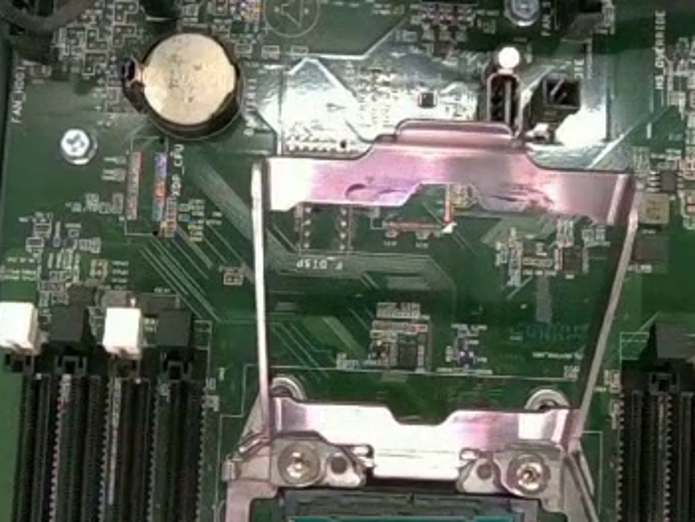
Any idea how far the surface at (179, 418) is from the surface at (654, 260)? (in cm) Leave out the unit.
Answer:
10.6
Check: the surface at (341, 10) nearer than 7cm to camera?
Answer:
No
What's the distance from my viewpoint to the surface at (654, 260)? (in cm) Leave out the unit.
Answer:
16.7
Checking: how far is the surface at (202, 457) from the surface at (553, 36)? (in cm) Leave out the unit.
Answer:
11.8
